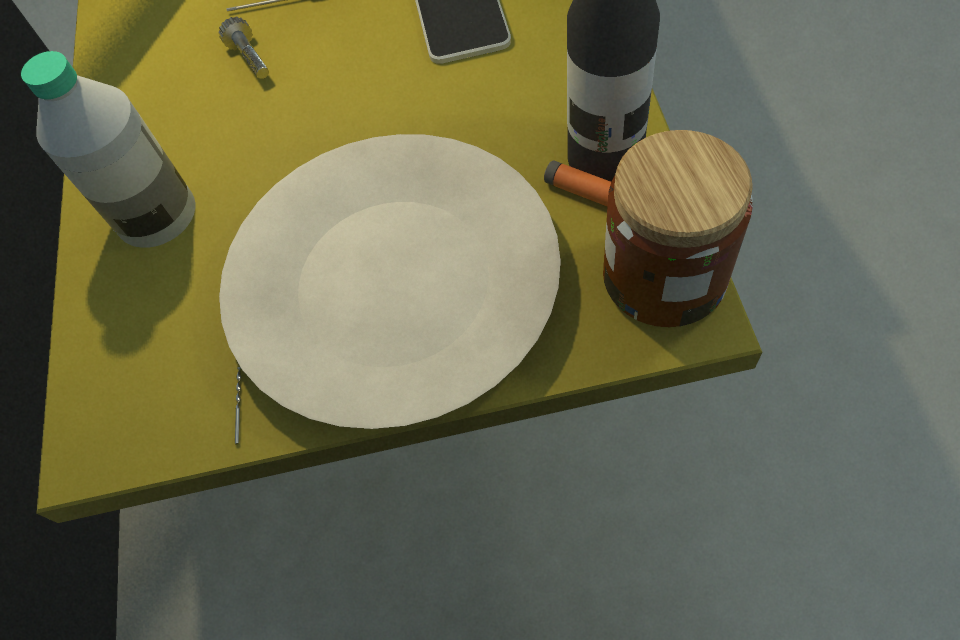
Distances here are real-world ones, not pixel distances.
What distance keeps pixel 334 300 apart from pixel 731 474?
29.51 inches

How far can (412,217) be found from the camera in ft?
2.051

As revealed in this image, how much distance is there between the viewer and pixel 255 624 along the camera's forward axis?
1.101 m

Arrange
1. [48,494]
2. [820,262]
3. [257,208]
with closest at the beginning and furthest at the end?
[48,494] → [257,208] → [820,262]

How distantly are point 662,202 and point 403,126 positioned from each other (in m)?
0.281

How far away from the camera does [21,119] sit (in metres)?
1.166

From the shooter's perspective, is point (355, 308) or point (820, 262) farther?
point (820, 262)

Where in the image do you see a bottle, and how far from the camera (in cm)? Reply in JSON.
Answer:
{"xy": [108, 153], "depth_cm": 55.3}

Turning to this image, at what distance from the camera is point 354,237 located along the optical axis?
621 millimetres

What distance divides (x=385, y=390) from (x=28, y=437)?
0.691m

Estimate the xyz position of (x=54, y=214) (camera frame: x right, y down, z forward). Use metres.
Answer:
(-0.639, -0.159, 1.201)

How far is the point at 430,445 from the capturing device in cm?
120.1

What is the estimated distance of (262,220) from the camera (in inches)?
24.37

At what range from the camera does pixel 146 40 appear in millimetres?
761

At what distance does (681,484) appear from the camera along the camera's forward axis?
44.68 inches

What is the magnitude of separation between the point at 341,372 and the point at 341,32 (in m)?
0.352

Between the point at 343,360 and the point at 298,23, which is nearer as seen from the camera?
the point at 343,360

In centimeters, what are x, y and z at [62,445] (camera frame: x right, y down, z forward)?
(-29.5, 8.9, 56.5)
